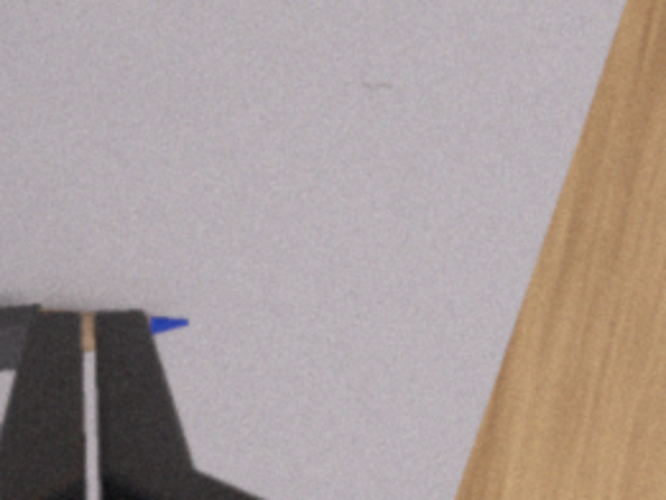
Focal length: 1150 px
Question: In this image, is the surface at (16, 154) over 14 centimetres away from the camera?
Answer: yes

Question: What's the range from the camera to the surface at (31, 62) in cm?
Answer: Close to 17.4 centimetres.

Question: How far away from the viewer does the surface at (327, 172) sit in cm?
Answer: The surface at (327, 172) sits about 17.8 centimetres away.

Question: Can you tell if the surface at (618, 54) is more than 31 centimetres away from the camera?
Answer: no

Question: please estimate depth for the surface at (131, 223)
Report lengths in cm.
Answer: 17.7 centimetres.

